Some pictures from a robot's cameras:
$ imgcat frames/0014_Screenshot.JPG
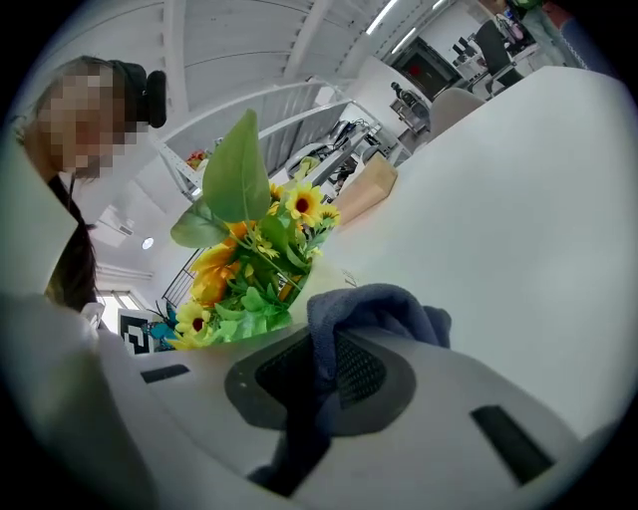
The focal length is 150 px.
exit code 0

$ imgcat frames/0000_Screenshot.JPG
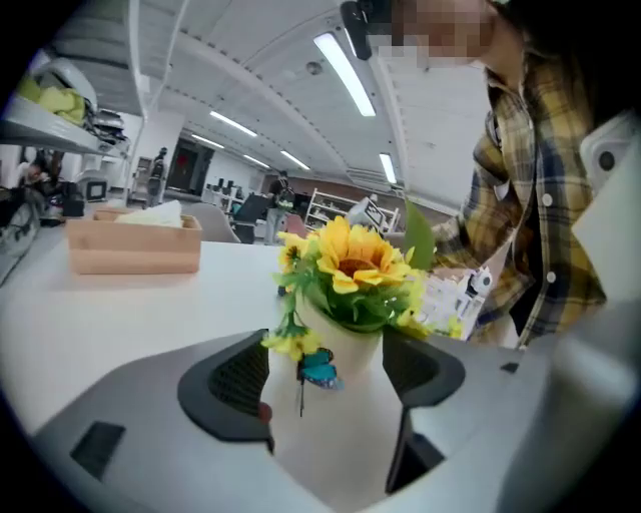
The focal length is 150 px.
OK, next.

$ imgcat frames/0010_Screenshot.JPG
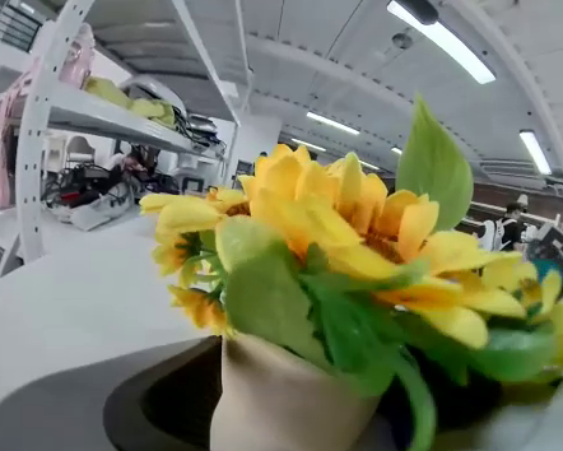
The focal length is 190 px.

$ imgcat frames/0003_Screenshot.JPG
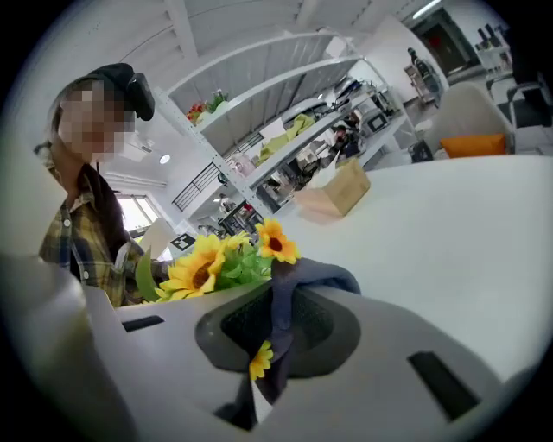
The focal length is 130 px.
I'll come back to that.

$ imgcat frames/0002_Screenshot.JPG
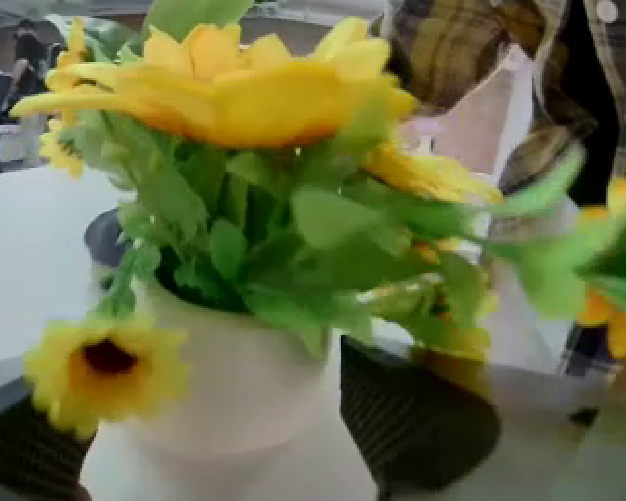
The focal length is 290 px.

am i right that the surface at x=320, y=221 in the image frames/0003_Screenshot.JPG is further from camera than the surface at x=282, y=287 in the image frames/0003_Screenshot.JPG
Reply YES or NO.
YES
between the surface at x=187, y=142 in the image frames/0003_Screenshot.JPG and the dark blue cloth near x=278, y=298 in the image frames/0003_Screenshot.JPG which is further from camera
The surface at x=187, y=142 in the image frames/0003_Screenshot.JPG is deeper.
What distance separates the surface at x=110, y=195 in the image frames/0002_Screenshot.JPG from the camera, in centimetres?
I'd estimate 33.9 centimetres.
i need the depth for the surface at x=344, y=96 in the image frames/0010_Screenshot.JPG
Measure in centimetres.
The depth is 324.4 centimetres.
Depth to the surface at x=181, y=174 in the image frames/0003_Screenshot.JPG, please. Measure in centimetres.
Roughly 564.7 centimetres.
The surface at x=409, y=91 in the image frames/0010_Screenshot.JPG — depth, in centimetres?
227.7 centimetres.
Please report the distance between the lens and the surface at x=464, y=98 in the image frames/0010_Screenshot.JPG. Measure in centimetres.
I'd say 172.9 centimetres.
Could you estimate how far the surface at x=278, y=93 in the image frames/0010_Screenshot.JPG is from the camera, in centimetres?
405.2 centimetres from the camera.
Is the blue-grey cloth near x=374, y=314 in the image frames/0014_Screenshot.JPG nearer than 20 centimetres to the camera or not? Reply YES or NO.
YES
